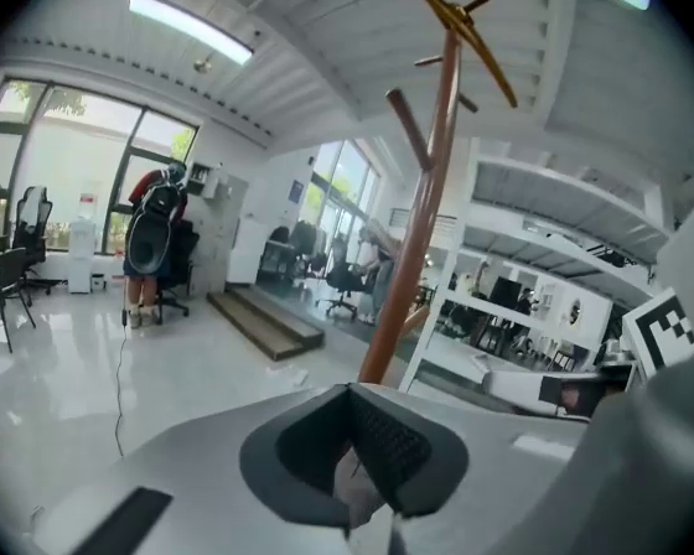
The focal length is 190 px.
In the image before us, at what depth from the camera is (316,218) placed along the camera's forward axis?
4699mm

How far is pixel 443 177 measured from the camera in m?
0.20

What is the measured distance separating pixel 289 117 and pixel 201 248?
2.33m

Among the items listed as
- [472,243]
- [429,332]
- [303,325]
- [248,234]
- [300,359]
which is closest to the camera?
[429,332]

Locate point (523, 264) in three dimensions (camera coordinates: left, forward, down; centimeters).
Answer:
(-143.3, 118.5, -12.4)

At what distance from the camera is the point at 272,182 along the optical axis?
321.9 centimetres

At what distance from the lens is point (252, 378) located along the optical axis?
4.286 ft

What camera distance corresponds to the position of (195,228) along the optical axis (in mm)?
2118

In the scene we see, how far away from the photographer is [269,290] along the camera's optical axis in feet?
9.84

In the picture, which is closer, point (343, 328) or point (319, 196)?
point (343, 328)

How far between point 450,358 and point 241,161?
377.8 cm

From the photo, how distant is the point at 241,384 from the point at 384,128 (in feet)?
9.64

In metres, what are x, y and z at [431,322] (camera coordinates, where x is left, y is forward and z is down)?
(-0.485, 0.995, 0.256)

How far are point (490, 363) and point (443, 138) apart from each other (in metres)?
1.36

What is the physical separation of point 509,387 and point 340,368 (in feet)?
6.21

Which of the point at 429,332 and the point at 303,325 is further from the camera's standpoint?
the point at 303,325

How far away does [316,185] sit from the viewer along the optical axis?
4403 millimetres

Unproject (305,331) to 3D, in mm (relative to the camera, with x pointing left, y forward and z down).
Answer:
(468, 2021, 604)

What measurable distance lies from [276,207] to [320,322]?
2.54 meters

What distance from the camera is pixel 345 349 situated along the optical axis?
200.9cm

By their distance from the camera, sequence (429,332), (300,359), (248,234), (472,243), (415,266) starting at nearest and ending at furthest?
1. (415,266)
2. (429,332)
3. (472,243)
4. (300,359)
5. (248,234)

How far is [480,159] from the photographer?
88.4 cm
